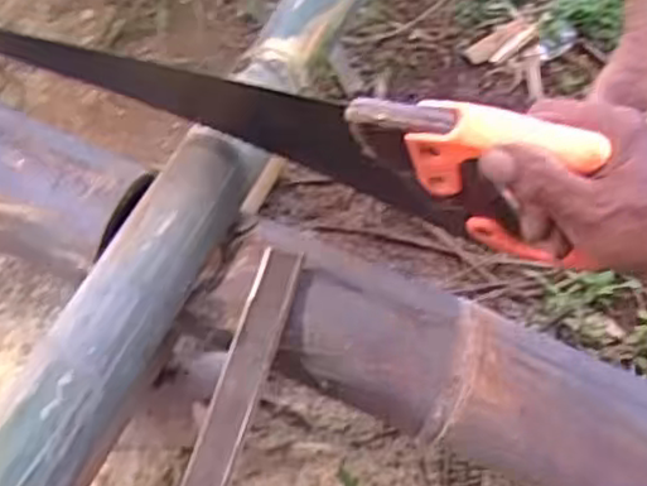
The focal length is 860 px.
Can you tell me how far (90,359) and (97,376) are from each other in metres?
0.011

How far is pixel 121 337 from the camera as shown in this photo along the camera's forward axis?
1.615 feet

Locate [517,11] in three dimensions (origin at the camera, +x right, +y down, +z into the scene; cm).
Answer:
(22.1, -26.3, 97.3)

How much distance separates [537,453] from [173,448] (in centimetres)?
28.0

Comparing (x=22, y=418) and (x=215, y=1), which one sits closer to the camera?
(x=22, y=418)

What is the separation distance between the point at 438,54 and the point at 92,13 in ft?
1.325

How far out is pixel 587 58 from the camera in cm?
95.5

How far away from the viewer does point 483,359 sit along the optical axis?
54.5 cm

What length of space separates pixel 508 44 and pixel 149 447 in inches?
23.00

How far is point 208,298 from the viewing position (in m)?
0.557

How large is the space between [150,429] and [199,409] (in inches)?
1.70

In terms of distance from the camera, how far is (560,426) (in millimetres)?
542

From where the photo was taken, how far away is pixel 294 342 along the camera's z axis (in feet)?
1.834

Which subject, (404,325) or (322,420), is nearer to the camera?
(404,325)

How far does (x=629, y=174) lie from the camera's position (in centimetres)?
42.7

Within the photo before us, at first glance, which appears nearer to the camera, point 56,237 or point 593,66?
point 56,237

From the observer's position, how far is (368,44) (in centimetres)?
95.7

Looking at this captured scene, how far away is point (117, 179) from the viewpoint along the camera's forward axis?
0.581 meters

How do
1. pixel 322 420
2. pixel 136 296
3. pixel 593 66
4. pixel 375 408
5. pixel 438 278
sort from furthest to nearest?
pixel 593 66
pixel 438 278
pixel 322 420
pixel 375 408
pixel 136 296

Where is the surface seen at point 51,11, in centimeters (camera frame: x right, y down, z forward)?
(-32.1, -27.2, 100.9)

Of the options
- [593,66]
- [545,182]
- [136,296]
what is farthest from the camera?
[593,66]

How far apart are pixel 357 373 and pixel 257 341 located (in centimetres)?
6.9

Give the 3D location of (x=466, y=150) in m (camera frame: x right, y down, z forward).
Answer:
(0.076, -0.049, 0.455)
